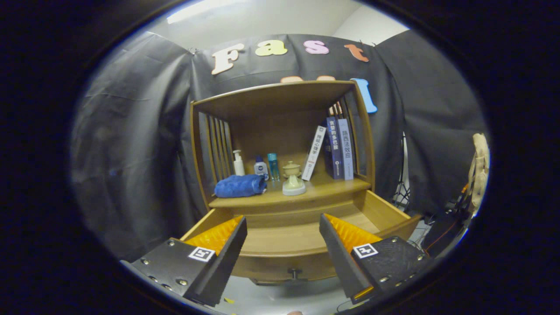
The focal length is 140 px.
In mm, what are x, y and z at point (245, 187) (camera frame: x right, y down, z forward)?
(-122, 88, 448)

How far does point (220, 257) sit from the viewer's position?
6.6 centimetres

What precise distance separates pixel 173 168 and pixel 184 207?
273 millimetres

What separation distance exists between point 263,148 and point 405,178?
1.18 m

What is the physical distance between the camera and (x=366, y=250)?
2.38 inches

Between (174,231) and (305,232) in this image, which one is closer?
(305,232)

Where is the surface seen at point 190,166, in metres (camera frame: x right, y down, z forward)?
(-0.543, 0.018, 0.724)

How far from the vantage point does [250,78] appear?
765 millimetres

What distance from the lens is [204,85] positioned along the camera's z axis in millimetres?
765

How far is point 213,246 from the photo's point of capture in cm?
7.9

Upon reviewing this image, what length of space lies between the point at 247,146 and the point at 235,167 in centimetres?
15.2

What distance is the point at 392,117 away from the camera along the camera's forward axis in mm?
743

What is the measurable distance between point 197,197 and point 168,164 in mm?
294

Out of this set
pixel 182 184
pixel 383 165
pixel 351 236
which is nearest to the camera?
pixel 351 236

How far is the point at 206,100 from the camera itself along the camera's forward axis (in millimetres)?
373

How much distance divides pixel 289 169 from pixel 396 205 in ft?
3.85

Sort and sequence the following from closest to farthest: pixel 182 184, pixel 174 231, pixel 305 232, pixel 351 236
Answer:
1. pixel 351 236
2. pixel 305 232
3. pixel 174 231
4. pixel 182 184

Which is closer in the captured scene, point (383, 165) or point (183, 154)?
point (183, 154)

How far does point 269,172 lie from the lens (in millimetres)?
719

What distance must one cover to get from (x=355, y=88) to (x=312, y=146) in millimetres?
305

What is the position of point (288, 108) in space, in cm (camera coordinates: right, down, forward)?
(2.6, -28.7, 60.7)

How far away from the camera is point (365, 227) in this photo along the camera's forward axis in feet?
1.05
